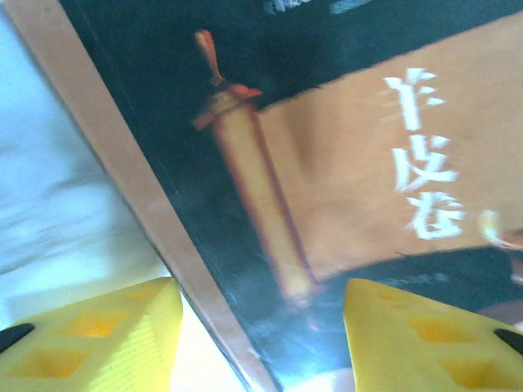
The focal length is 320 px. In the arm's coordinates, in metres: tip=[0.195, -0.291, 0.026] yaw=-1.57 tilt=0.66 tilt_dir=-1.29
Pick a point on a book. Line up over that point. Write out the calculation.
Book: pixel (351, 180)
Where the gripper would land: (239, 273)
Gap right in the image ≈ 0.029 m
Gap up in the image ≈ 0.032 m
Image right, in the arm's axes = (cos(yaw), sin(yaw)) = (cos(-1.57), sin(-1.57)) = (0.001, -1.000)
Image up, in the arm's axes = (-sin(yaw), cos(yaw)) = (1.000, 0.001)
Move = gap right * image right + gap up * image up = 0.029 * (0.001, -1.000) + 0.032 * (1.000, 0.001) = (0.032, -0.029) m
New position = tip + move = (0.195, -0.291) + (0.032, -0.029) = (0.227, -0.320) m
Distance to move = sqrt(0.032^2 + (-0.029)^2) = 0.043 m
Lined up before moving (within 0.02 m)? 0.043 >= 0.02, so no
